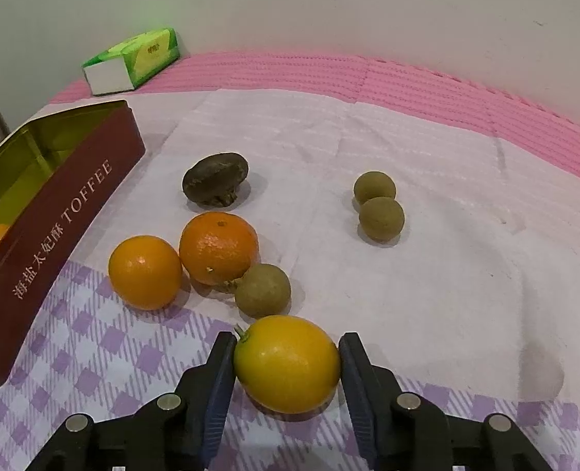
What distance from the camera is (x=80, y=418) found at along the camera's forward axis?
60 mm

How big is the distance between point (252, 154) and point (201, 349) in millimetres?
152

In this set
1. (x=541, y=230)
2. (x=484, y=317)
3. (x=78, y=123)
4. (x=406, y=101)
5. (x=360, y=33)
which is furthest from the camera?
(x=360, y=33)

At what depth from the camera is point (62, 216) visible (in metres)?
0.171

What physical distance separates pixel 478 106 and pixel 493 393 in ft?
1.025

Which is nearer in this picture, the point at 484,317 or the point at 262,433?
the point at 262,433

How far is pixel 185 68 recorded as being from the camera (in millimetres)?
412

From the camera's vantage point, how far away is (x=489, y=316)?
0.137m

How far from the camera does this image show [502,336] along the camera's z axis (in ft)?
0.422

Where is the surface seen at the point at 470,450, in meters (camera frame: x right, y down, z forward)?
(0.047, 0.054, 0.057)

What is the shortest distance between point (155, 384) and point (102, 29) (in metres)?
0.642

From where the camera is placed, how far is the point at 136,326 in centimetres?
14.4

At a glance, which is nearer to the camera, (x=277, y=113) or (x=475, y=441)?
(x=475, y=441)

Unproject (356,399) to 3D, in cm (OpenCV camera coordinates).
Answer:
(2.0, 4.9, 8.5)

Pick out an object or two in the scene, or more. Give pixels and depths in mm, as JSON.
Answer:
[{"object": "yellow-orange fruit", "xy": [286, 364], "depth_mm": 94}, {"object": "dark wrinkled fruit", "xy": [215, 180], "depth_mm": 180}, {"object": "small brown-green fruit", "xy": [263, 289], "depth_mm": 134}, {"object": "orange", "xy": [218, 248], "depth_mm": 140}, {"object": "checked cloth", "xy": [444, 271], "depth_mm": 157}, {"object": "tin", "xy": [47, 240], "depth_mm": 158}]

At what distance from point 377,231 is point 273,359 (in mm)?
97

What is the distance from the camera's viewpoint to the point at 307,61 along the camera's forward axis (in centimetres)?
37.5

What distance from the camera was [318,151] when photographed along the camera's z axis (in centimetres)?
23.4
